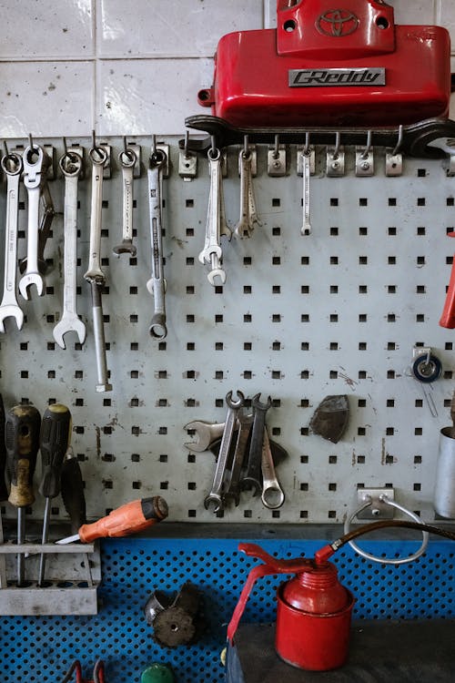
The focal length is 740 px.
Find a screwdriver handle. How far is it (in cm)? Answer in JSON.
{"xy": [22, 452], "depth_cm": 92.1}
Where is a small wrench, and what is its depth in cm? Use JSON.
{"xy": [69, 251], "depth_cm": 94.3}
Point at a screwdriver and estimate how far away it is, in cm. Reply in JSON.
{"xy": [53, 462], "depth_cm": 91.8}
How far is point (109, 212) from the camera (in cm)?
97.8
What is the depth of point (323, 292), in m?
0.975
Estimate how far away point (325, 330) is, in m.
0.977
